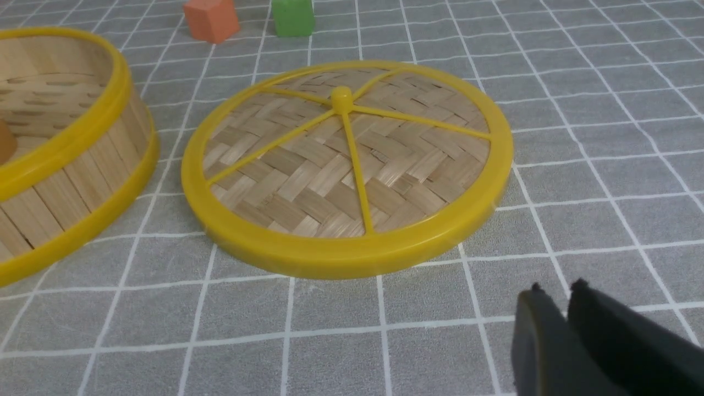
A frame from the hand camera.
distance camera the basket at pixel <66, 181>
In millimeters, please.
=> 291 mm
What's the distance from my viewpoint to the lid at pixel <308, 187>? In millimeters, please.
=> 297 mm
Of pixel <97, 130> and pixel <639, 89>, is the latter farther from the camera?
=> yes
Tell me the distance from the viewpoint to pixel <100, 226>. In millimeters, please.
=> 320 mm
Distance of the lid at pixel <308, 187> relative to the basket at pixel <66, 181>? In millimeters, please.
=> 139 mm
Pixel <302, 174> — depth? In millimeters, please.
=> 304 mm
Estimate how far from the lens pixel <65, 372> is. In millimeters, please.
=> 248 mm
